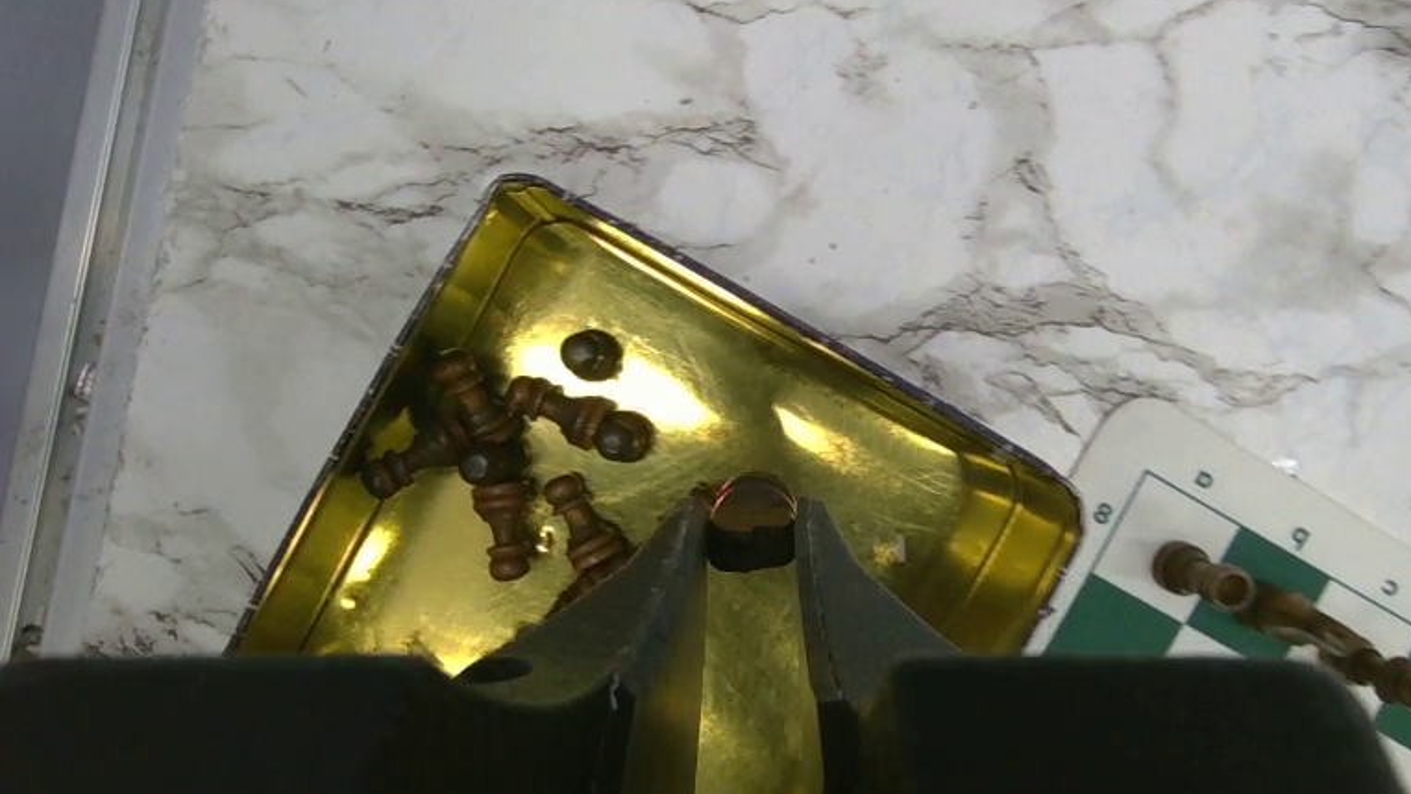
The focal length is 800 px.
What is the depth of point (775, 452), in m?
0.245
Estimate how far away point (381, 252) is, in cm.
23.7
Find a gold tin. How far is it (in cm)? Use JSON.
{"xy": [759, 397], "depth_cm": 24.4}
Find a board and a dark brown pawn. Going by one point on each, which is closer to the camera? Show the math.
Board: at (1173, 487), depth ≈ 25.6 cm
Dark brown pawn: at (439, 446), depth ≈ 21.5 cm
Comparison: 21.5 < 25.6
Closer to the camera: dark brown pawn
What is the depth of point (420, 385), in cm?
21.5
